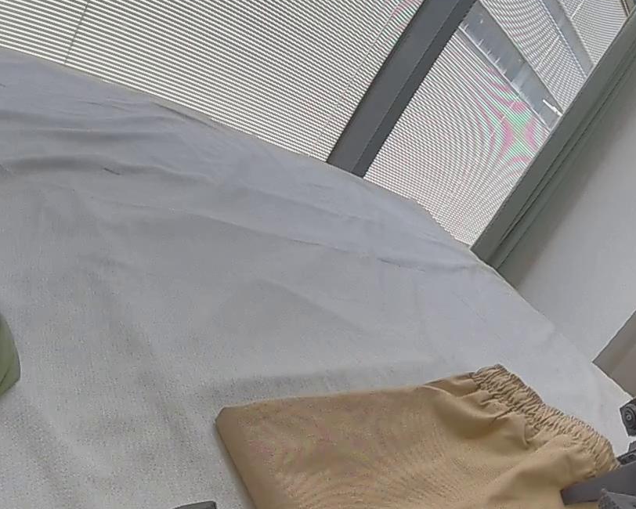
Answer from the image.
Tell me the distance from the viewpoint to the point at <77, 377>. Measure in centimeters. Roughly is fine. Number only. 26
Along the viewing direction, how far away is the point at <559, 243>? Measure in centimeters. Roughly is fine. Number only. 187
Camera-to-point at <92, 169> range? Measure in centimeters. Roughly is fine. Number only. 52
